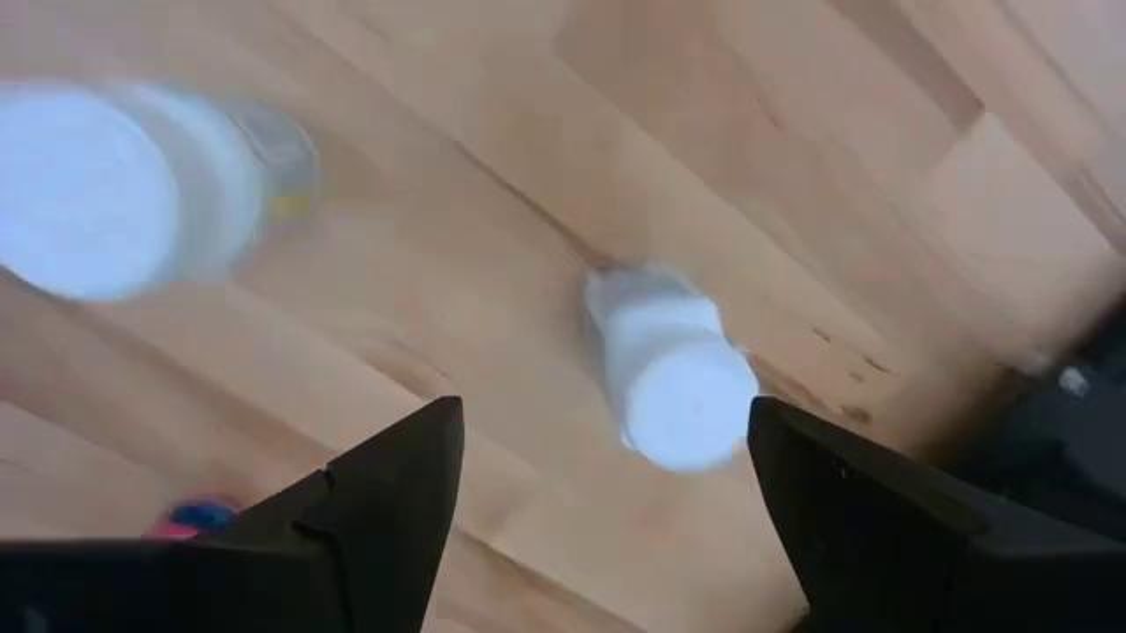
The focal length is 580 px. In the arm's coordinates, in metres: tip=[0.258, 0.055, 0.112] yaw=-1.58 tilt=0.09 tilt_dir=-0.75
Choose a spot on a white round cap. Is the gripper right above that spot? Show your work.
White round cap: pixel (92, 218)
Where the gripper would land: (565, 277)
Offset right in the picture ~ -0.105 m
Offset up in the picture ~ 0.035 m
Picture right, in the arm's axes = (cos(yaw), sin(yaw)) = (cos(-1.58), sin(-1.58)) = (-0.009, -1.000)
Picture up, in the arm's axes = (-sin(yaw), cos(yaw)) = (1.000, -0.009)
Move = offset right * picture right + offset up * picture up = -0.105 * (-0.009, -1.000) + 0.035 * (1.000, -0.009) = (0.036, 0.105) m
Target = tip + move = (0.258, 0.055) + (0.036, 0.105) = (0.294, 0.160) m
Distance to move = sqrt(0.036**2 + 0.105**2) = 0.111 m
Lined up (within 0.02 m)? 0.111 >= 0.02, so no
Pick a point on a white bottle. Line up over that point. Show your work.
White bottle: pixel (150, 169)
Where the gripper would land: (565, 277)
Offset right in the picture ~ -0.092 m
Offset up in the picture ~ 0.045 m
Picture right, in the arm's axes = (cos(yaw), sin(yaw)) = (cos(-1.58), sin(-1.58)) = (-0.009, -1.000)
Picture up, in the arm's axes = (-sin(yaw), cos(yaw)) = (1.000, -0.009)
Move = offset right * picture right + offset up * picture up = -0.092 * (-0.009, -1.000) + 0.045 * (1.000, -0.009) = (0.046, 0.092) m
Target = tip + move = (0.258, 0.055) + (0.046, 0.092) = (0.304, 0.147) m
Distance to move = sqrt(0.046**2 + 0.092**2) = 0.103 m
Lined up before the move (within 0.02 m)? 0.103 >= 0.02, so no
